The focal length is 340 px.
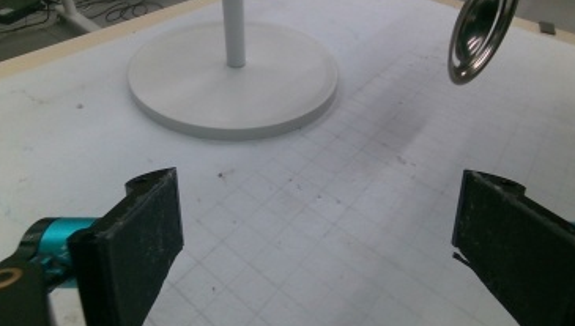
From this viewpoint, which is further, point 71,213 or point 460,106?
point 460,106

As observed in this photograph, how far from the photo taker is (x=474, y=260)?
90 millimetres

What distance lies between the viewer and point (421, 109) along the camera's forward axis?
336 millimetres

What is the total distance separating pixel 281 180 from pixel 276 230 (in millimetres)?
45

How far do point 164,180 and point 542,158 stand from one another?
32.9 cm

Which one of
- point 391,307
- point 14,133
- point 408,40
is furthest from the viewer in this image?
point 408,40

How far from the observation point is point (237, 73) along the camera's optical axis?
338mm

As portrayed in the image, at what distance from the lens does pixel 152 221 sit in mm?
83

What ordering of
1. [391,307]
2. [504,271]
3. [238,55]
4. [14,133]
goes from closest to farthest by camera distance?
[504,271] → [391,307] → [14,133] → [238,55]

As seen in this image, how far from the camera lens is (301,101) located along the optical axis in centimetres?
31.2

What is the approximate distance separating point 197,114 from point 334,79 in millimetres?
141

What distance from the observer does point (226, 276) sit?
201 mm

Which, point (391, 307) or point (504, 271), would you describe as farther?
point (391, 307)

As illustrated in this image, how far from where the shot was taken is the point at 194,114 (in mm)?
289

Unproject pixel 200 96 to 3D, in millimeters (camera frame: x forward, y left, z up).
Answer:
(306, 77, 59)

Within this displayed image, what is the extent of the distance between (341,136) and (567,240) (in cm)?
24.0

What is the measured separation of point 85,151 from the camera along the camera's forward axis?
0.864ft

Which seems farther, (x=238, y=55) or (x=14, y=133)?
(x=238, y=55)

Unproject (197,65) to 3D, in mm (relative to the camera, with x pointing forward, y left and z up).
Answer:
(343, 90, 98)

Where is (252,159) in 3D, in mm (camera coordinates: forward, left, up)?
(271, 27, 2)

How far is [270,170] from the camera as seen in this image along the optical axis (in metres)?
0.263

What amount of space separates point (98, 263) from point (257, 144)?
0.224 metres

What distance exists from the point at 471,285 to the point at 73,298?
0.763 feet
